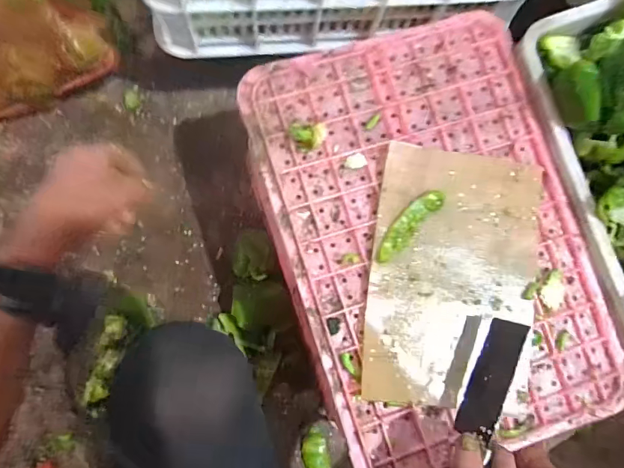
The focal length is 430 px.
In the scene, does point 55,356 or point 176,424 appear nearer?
point 176,424

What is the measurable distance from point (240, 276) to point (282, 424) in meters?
0.262

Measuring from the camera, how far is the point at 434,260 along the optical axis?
1.624ft

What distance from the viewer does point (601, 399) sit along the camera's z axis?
0.493m

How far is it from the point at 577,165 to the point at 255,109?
0.380 meters

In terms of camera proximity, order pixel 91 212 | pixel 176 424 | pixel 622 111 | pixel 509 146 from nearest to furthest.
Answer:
pixel 176 424
pixel 91 212
pixel 622 111
pixel 509 146

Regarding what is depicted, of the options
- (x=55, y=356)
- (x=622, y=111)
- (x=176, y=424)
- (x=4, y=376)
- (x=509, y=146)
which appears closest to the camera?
(x=176, y=424)

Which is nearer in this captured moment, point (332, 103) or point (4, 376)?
point (4, 376)

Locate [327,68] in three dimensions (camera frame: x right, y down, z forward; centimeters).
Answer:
(1.9, -19.7, 52.4)

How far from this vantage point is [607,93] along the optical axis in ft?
1.552

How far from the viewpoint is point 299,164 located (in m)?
0.506

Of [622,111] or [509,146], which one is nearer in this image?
[622,111]

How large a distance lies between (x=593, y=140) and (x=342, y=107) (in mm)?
301

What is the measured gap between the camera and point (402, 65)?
0.534 m

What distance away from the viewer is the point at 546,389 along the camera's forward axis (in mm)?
491

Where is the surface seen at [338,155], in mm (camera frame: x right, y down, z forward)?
(31, -92, 513)

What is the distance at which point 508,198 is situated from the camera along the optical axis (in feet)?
1.684

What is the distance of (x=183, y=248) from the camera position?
2.423 feet

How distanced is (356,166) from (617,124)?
0.949ft

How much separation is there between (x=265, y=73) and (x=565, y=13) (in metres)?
0.376

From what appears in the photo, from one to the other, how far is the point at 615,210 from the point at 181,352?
0.499 meters

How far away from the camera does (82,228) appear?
0.377 meters

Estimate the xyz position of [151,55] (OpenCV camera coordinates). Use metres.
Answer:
(-0.278, -0.308, 0.759)
